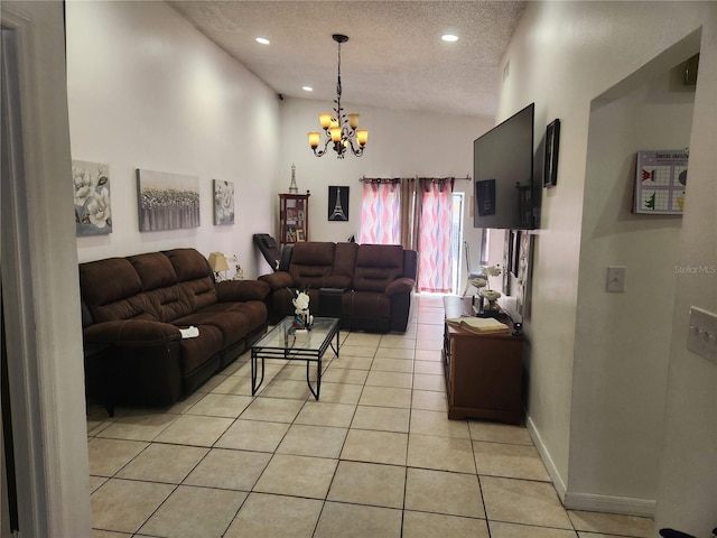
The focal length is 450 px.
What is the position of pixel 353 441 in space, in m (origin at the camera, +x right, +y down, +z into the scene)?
(-0.03, 1.09, 2.85)

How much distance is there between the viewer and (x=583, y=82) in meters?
2.16

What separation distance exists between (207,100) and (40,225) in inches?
176

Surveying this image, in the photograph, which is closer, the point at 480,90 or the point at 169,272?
the point at 169,272

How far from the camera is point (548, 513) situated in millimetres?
2172

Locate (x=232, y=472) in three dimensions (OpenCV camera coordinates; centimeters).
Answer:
(-69, 112, 248)

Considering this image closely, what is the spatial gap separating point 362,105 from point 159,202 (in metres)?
4.43

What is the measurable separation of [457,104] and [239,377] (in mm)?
5178

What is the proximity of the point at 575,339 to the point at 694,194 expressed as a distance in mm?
1008

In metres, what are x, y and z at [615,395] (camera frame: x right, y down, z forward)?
(1.21, 0.59, 2.13)

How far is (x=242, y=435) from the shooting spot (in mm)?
2896

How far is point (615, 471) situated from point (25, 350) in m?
2.52

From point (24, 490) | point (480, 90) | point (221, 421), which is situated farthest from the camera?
point (480, 90)

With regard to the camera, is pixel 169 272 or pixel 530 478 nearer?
pixel 530 478

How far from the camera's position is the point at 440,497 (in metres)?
2.30

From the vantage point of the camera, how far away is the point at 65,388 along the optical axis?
1.54 m

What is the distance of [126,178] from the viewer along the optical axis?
396 cm

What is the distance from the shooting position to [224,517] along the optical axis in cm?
212

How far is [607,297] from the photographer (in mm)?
2080

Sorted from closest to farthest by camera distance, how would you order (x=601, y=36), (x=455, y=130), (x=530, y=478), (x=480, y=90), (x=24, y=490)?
(x=24, y=490), (x=601, y=36), (x=530, y=478), (x=480, y=90), (x=455, y=130)

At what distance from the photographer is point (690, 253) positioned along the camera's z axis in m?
1.29

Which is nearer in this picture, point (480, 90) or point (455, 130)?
point (480, 90)

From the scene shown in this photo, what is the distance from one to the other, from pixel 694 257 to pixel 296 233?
682cm
